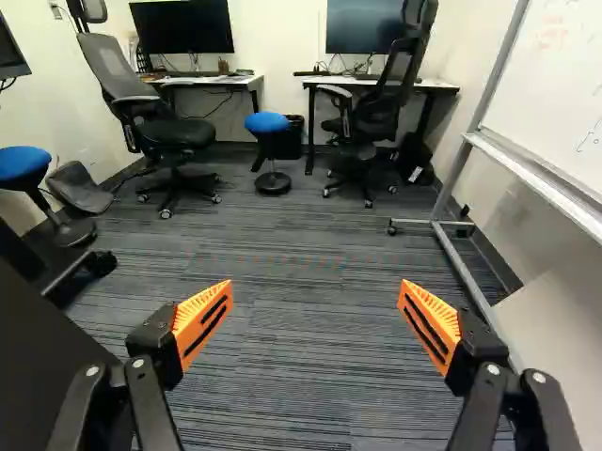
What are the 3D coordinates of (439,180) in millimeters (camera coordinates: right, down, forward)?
(1143, -477, 1954)

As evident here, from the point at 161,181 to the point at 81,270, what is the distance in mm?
1036

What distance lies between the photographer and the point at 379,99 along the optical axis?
4.496ft

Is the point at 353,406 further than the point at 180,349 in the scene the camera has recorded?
Yes

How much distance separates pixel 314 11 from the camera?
75.79 inches

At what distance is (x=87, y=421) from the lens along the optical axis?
81 mm

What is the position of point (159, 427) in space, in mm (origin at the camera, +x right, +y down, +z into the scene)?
(-55, 70, 79)

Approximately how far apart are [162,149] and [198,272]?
0.837m

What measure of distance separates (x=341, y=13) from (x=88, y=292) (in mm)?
2555

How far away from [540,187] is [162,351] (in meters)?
1.000

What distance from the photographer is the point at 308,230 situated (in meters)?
1.563

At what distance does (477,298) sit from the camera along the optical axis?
3.454ft

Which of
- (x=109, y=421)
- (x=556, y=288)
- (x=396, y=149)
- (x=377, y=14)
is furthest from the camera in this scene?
(x=396, y=149)

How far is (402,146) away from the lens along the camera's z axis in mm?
2329

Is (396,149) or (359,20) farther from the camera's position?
(396,149)

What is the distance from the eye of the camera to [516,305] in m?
0.947

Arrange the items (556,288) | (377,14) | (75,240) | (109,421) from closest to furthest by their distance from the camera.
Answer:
1. (109,421)
2. (556,288)
3. (75,240)
4. (377,14)

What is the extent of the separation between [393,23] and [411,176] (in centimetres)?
120.4

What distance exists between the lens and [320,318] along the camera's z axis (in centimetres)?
107.2

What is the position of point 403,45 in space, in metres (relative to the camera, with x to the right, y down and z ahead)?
(0.503, -1.019, 1.185)

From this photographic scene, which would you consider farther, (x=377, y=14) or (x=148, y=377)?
(x=377, y=14)

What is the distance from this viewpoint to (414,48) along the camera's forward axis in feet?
3.991

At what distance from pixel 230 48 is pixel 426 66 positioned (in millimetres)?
1776
